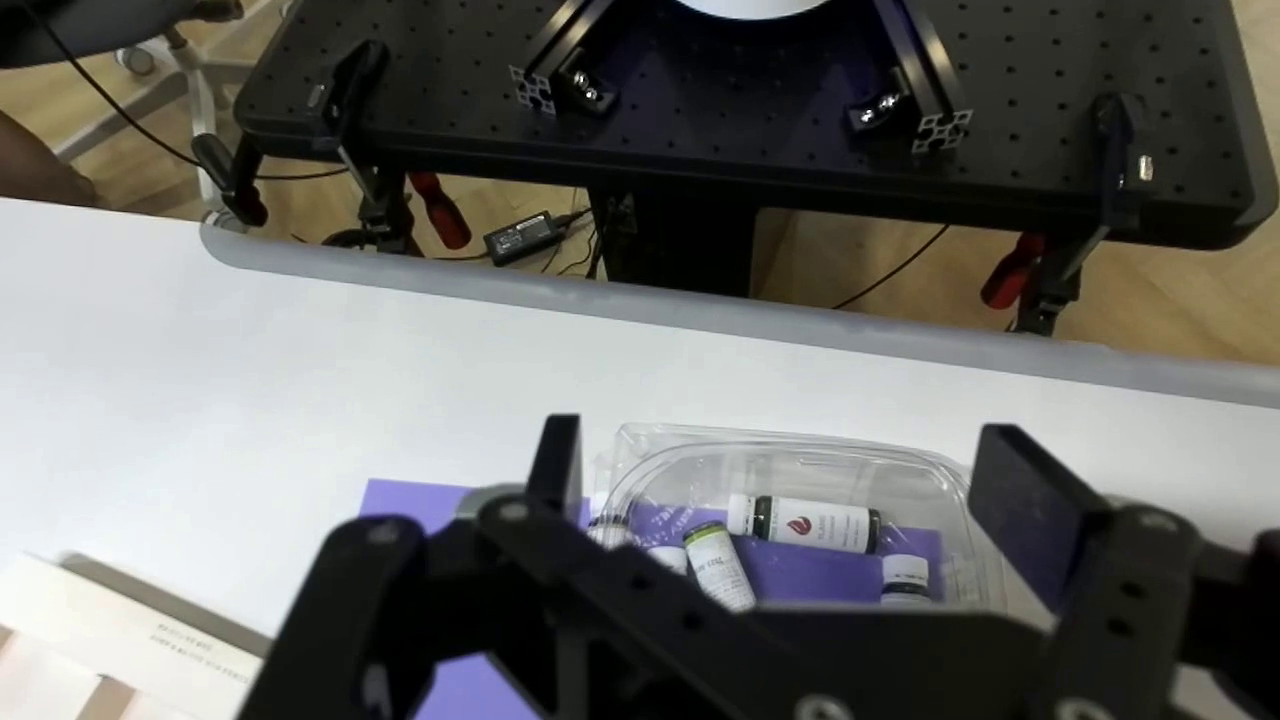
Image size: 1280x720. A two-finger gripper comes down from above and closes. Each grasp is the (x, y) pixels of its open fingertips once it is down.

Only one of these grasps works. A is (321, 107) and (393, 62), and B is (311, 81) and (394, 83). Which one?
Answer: B

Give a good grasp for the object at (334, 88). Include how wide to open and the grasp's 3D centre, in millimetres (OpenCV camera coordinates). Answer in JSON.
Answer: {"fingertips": [[304, 90], [389, 105]], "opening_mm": 66, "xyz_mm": [-206, -185, 508]}

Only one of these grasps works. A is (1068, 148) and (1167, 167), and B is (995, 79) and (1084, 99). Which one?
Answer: A

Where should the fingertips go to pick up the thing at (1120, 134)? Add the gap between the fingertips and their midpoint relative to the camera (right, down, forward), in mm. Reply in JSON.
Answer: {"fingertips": [[1058, 173], [1173, 147]], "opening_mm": 71, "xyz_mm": [278, -121, 433]}

